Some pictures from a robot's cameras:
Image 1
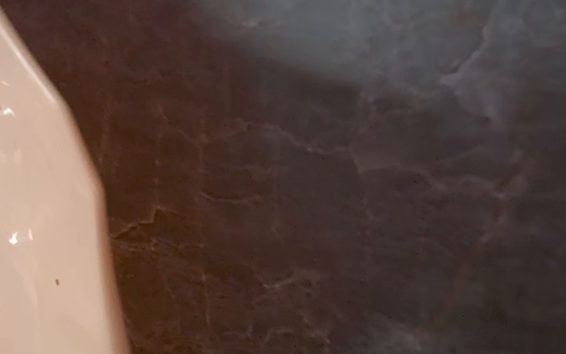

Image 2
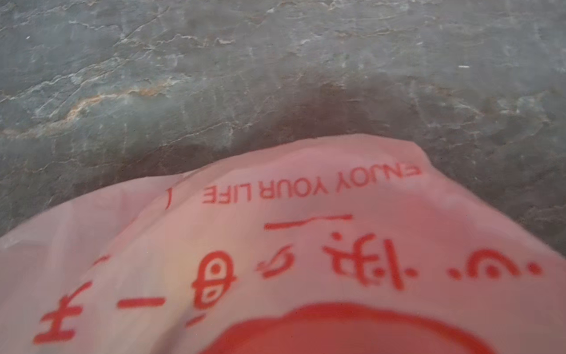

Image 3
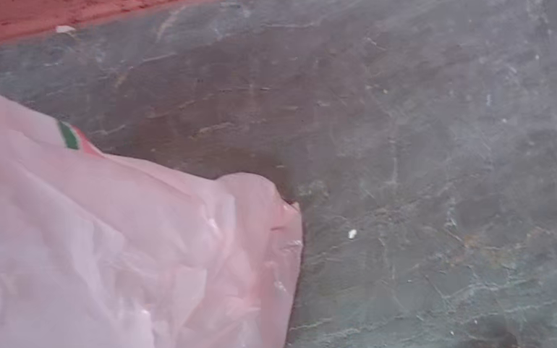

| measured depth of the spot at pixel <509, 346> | 29.0 cm. |
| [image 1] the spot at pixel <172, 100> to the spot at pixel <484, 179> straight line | 8.0 cm. |
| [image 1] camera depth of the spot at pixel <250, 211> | 11.9 cm. |
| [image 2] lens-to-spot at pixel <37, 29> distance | 24.2 cm. |
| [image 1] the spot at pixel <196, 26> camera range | 12.5 cm. |
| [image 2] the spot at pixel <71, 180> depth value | 21.1 cm. |
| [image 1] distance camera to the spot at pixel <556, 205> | 10.0 cm. |
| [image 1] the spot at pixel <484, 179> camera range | 10.4 cm. |
